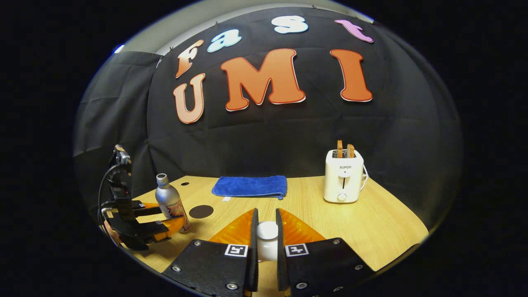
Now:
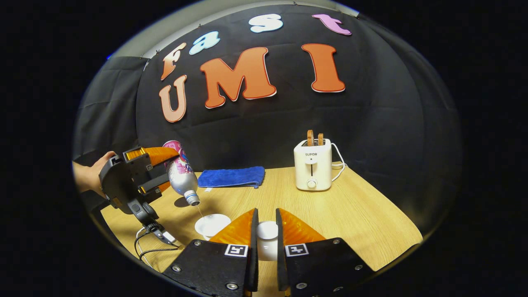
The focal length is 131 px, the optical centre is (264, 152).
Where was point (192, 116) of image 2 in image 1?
[210, 118]
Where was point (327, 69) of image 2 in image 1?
[355, 77]
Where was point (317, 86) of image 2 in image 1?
[346, 95]
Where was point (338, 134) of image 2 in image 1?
[363, 145]
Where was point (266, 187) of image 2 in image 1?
[291, 198]
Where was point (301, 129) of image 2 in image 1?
[328, 138]
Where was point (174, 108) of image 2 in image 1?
[189, 108]
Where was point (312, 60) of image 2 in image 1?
[341, 66]
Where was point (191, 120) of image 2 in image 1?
[208, 122]
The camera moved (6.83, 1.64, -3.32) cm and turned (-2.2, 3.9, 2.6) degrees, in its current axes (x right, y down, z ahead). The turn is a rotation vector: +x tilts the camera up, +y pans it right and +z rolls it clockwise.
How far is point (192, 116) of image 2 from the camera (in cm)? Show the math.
Match in image 1: (210, 118)
Lens distortion: too large to triangulate
Depth: about 62.6 cm
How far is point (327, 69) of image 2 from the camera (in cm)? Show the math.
Match in image 1: (355, 77)
Lens distortion: too large to triangulate
Depth: about 39.8 cm
